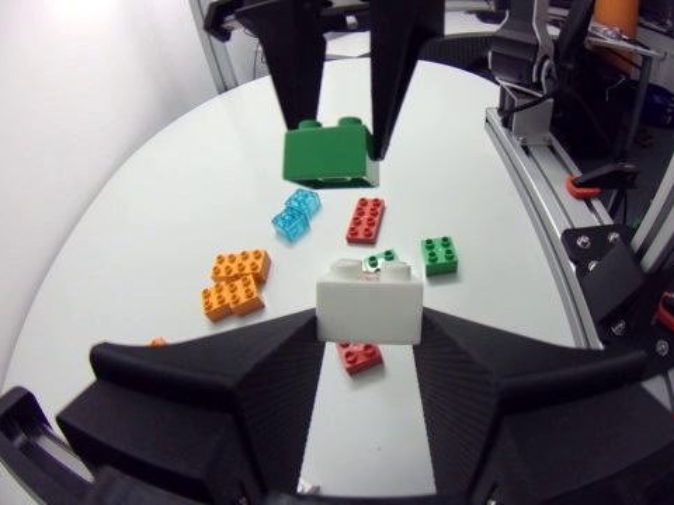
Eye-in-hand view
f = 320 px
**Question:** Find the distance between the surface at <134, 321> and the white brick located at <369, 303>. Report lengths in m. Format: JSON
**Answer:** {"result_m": 0.372}

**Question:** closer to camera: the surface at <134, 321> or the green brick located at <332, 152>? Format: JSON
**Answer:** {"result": "green brick located at <332, 152>"}

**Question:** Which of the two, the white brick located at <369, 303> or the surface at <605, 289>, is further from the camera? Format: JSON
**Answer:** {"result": "surface at <605, 289>"}

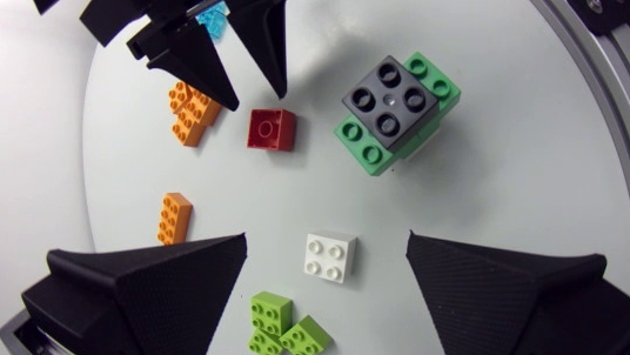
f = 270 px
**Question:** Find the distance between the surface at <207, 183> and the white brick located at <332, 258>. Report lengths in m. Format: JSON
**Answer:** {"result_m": 0.159}

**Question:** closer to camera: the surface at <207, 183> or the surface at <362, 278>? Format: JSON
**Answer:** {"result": "surface at <362, 278>"}

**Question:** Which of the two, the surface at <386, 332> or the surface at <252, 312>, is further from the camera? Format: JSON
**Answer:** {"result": "surface at <252, 312>"}

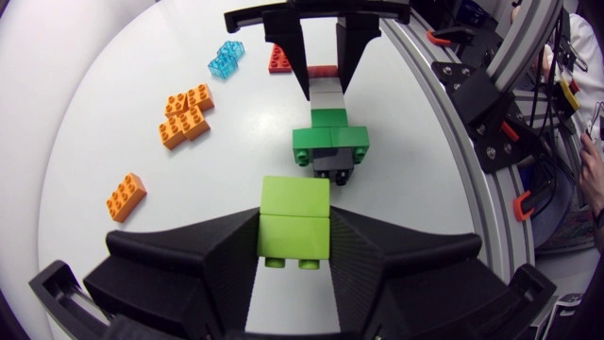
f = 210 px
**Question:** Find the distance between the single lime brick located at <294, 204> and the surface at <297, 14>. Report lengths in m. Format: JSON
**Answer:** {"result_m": 0.139}

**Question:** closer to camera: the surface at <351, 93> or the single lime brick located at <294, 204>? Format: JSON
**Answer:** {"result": "single lime brick located at <294, 204>"}

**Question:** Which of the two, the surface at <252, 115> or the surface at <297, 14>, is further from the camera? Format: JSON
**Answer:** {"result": "surface at <252, 115>"}

